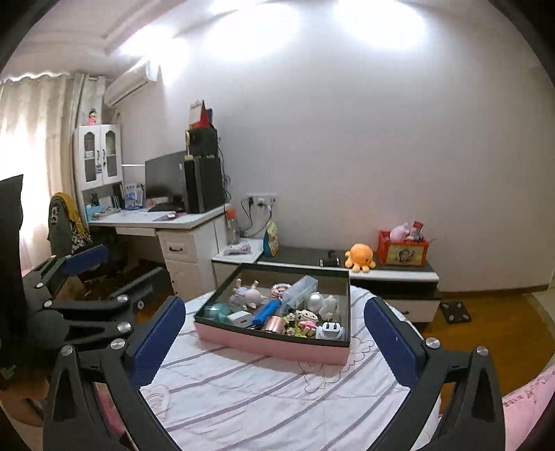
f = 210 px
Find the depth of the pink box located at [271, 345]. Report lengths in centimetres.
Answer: 31.7 cm
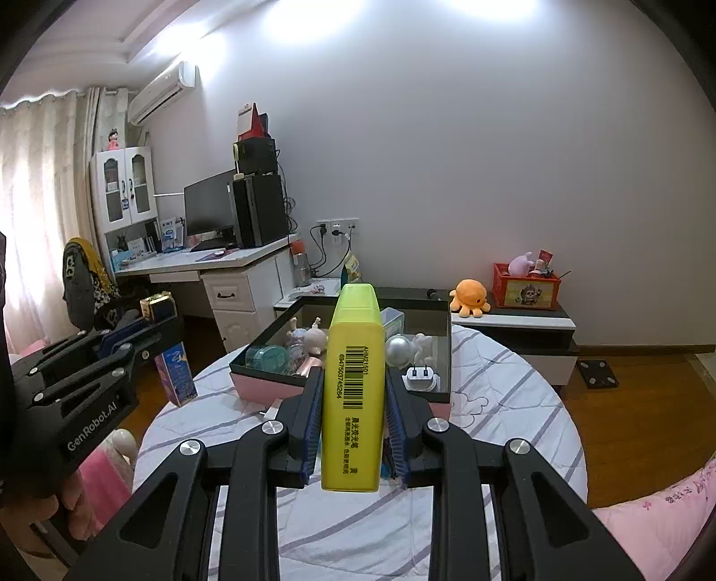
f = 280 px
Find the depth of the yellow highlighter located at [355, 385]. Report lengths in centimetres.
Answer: 10.2 cm
